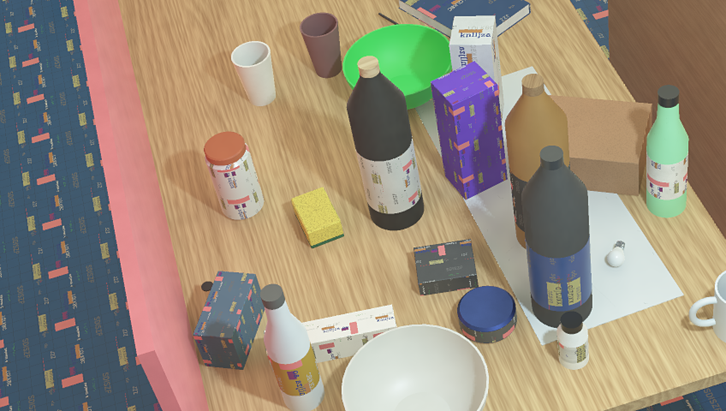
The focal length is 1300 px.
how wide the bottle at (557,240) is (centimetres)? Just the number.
9
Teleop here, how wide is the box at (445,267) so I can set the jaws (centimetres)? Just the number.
9
